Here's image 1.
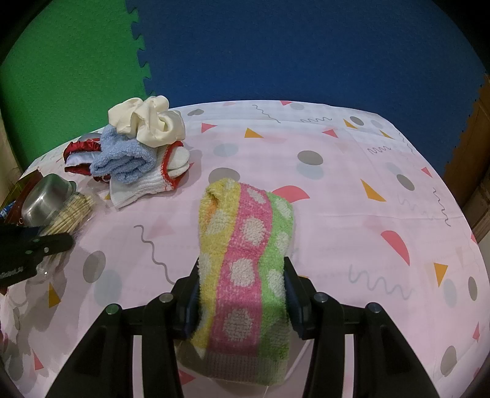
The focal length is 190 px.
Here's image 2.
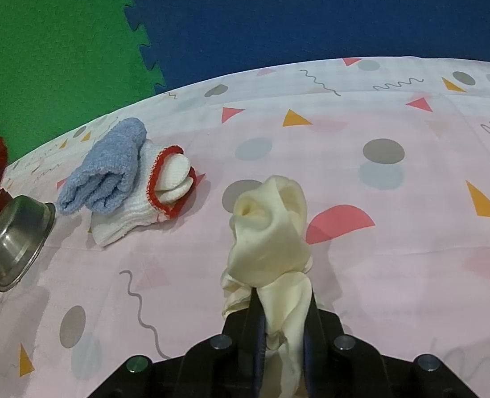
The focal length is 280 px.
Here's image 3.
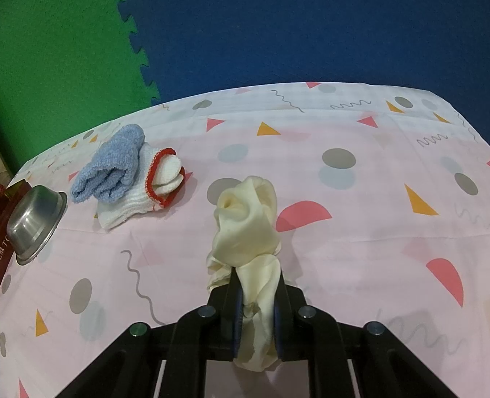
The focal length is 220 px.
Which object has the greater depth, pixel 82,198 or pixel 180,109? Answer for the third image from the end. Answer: pixel 180,109
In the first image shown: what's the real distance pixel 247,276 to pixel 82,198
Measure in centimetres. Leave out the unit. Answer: 20.3
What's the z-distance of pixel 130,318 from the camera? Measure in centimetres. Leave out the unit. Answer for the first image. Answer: 6.3
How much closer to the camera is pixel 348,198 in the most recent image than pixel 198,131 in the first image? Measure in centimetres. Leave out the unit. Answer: 10.7
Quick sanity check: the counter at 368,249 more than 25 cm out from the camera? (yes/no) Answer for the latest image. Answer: No.
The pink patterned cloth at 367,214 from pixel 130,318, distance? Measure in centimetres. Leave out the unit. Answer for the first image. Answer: 18.9
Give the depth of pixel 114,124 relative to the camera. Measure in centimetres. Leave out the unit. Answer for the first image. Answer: 13.7
